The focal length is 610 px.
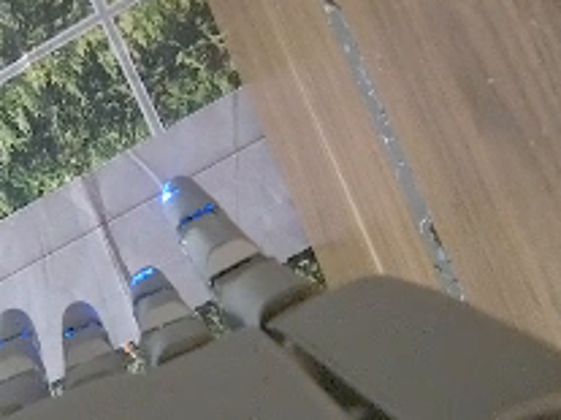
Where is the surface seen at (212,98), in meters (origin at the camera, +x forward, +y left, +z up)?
(0.574, 0.065, 0.094)

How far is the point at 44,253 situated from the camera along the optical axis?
21.10 inches

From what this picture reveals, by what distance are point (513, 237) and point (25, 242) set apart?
41.5cm

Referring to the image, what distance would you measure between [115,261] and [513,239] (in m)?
0.369

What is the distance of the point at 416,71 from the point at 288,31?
13.7cm

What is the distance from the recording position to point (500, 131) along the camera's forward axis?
9.43 inches

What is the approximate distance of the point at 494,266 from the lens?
28.4 centimetres

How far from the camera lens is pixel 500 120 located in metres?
0.237

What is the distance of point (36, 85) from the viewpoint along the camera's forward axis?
1.775 ft

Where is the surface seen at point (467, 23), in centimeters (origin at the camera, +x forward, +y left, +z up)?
(22.9, -5.5, 5.5)

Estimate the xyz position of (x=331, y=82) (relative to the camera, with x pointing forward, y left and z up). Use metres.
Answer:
(0.363, -0.023, 0.064)

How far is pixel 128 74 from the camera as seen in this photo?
559mm

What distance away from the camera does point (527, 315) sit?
279 millimetres

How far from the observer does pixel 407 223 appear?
349mm

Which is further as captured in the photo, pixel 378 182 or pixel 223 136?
pixel 223 136

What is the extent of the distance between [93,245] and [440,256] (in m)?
0.325

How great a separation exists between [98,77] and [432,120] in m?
0.363

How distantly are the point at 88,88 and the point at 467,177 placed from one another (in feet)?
1.254

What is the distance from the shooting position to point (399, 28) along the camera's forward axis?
27.0 cm
